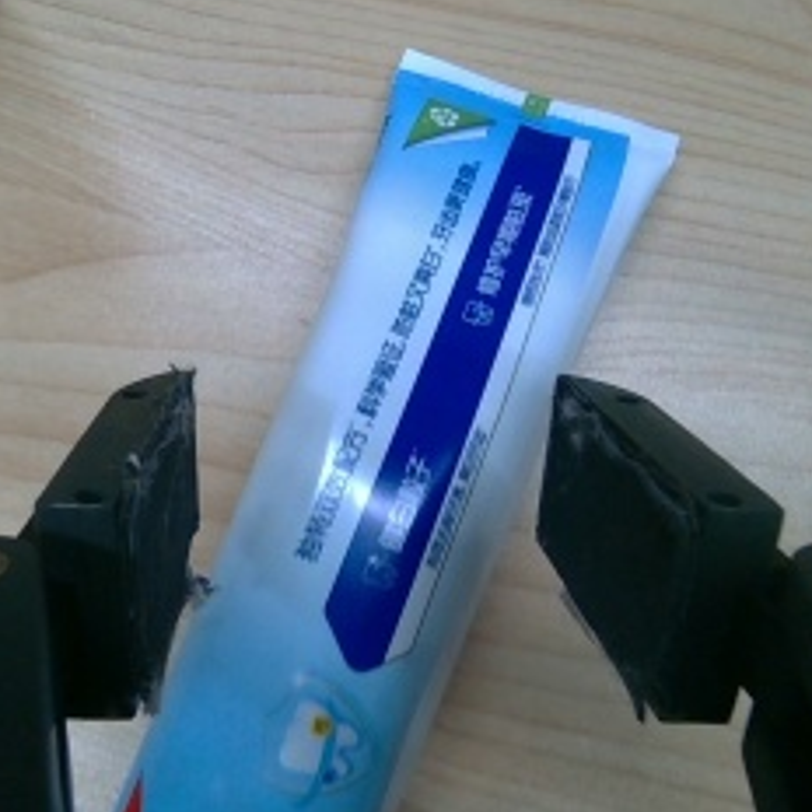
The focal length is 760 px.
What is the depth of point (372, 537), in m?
0.115
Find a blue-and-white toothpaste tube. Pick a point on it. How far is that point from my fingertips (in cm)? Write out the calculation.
Where the fingertips would meet: pixel (370, 450), depth: about 11.2 cm
Blue-and-white toothpaste tube: pixel (516, 176), depth: about 14.2 cm
Ahead = object depth - fingertip depth = 14.2 - 11.2 = 3.0 cm
Right of the fingertips: about 3.0 cm
Down from the fingertips: about -4.9 cm
Total distance = sqrt(ahead^2 + right^2 + down^2) = sqrt(3.0^2 + 3.0^2 + (-4.9)^2) = 6.5 cm
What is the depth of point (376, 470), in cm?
11.9
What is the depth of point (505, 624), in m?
0.139
